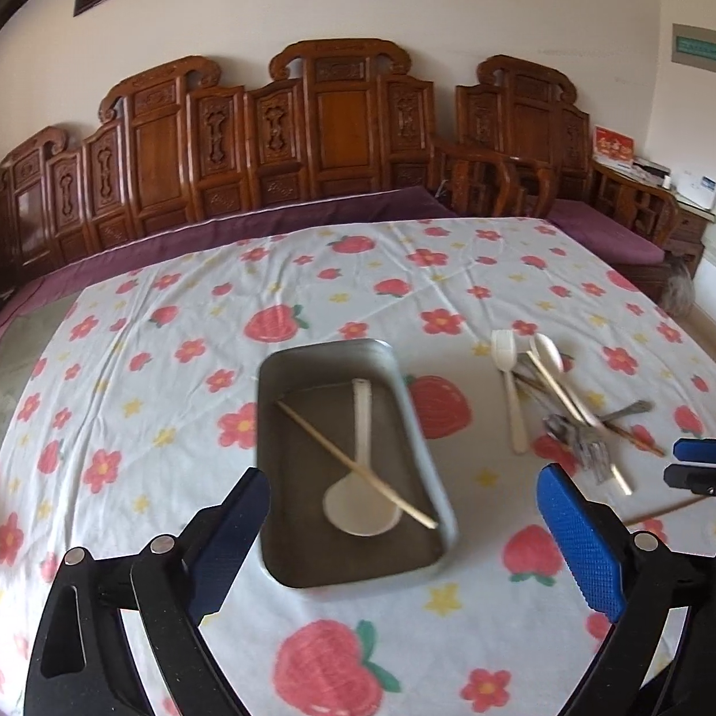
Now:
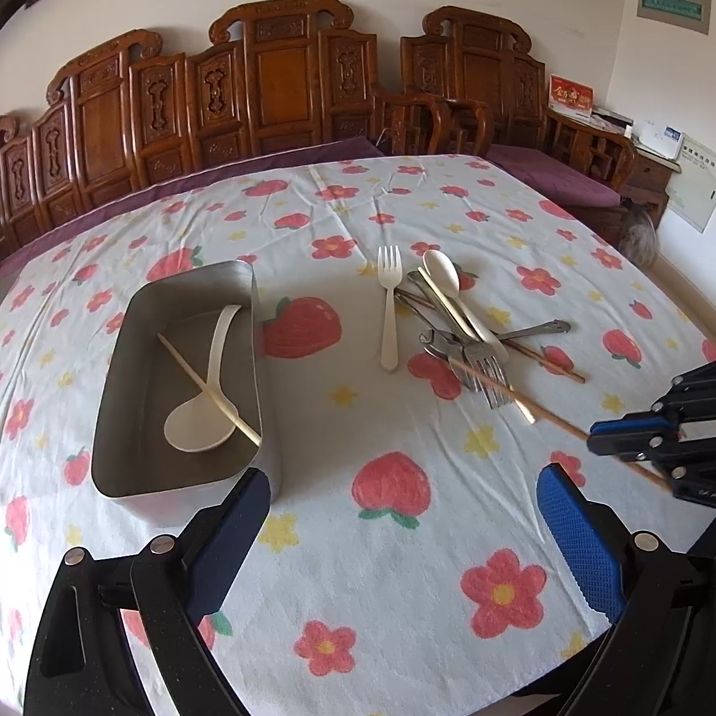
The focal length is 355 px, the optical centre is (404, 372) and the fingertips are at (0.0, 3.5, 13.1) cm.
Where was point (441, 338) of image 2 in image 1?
[559, 424]
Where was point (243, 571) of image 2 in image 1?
[412, 636]
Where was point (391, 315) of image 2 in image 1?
[514, 400]
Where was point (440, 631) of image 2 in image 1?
[574, 664]
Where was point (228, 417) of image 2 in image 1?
[391, 501]
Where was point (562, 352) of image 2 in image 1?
[645, 430]
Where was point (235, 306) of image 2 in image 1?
[363, 380]
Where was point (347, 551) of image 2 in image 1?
[502, 609]
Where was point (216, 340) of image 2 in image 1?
[359, 419]
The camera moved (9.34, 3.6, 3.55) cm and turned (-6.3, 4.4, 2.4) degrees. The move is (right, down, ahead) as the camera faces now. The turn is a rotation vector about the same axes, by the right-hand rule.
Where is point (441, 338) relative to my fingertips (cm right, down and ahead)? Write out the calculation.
In image 1: (559, 424)
Lens distortion: too large to triangulate
Estimated depth ≈ 29.1 cm
Right of the camera = (x − centre x) × depth / focal length = (441 − 404) × 29.1 / 355 = 3.0 cm
Down from the camera = (y − centre y) × depth / focal length = (338 − 372) × 29.1 / 355 = -2.8 cm
Offset = (right, down, depth) − fingertips = (3.0, -2.8, 29.1) − (0.0, 3.5, 13.1) = (3.0, -6.3, 16.0) cm
Between the fingers? no
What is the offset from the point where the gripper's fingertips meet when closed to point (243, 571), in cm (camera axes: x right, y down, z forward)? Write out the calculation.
In image 1: (412, 636)
Lens distortion: too large to triangulate
Estimated depth ≈ 17.3 cm
Right of the camera ≈ -9.7 cm
Down from the camera ≈ 12.0 cm
Offset = (right, down, depth) − fingertips = (-9.7, 12.0, 17.3) − (0.0, 3.5, 13.1) = (-9.7, 8.5, 4.2) cm
Between the fingers? no
